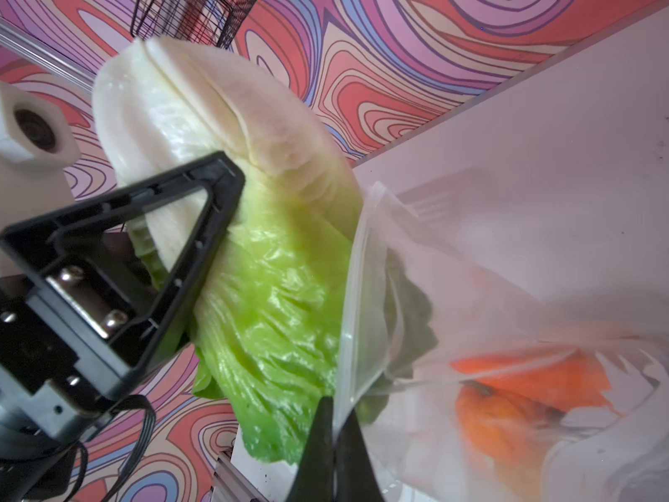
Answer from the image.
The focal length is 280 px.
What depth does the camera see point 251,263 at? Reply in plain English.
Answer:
Its depth is about 0.115 metres.
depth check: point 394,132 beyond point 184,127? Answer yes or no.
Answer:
yes
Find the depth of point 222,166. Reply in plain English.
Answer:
I'd estimate 0.110 metres.
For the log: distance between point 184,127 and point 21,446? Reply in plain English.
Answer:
It comes to 0.142 metres.
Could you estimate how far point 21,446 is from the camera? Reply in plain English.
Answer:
Close to 0.118 metres.
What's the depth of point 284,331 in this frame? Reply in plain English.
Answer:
Point 284,331 sits about 0.110 metres away.
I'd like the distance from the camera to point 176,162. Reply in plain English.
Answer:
The depth is 0.113 metres.
